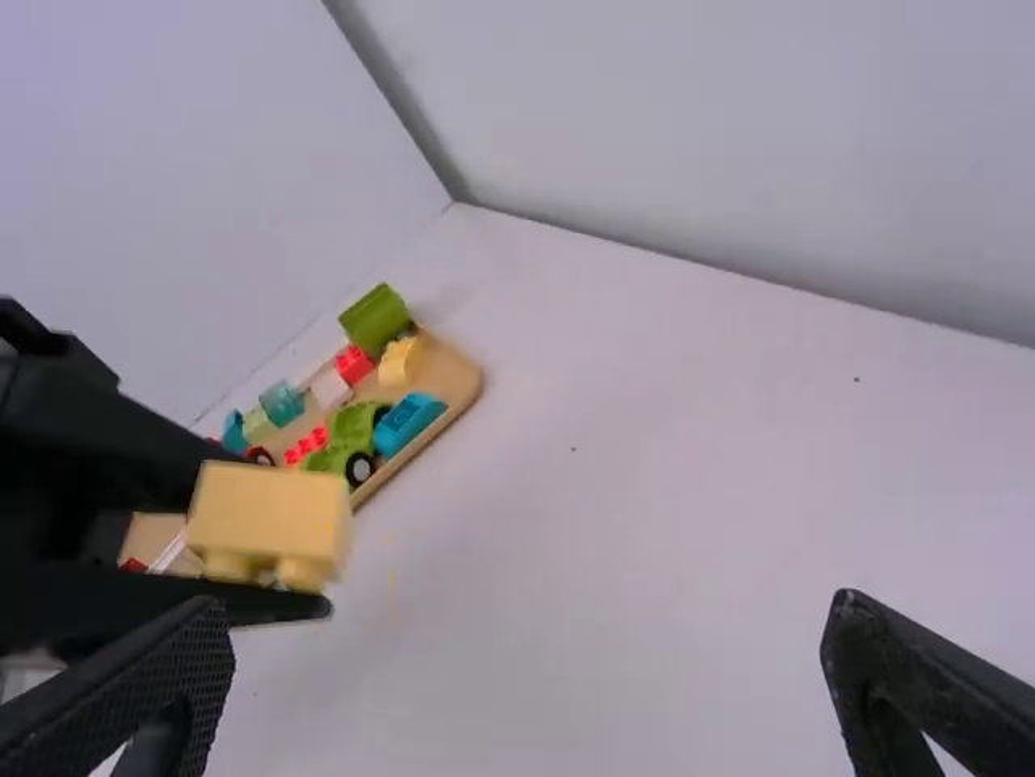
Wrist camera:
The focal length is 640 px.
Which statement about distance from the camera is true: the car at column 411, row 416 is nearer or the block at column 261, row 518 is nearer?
the block is nearer
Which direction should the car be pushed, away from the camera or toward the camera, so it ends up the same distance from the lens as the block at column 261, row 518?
toward the camera
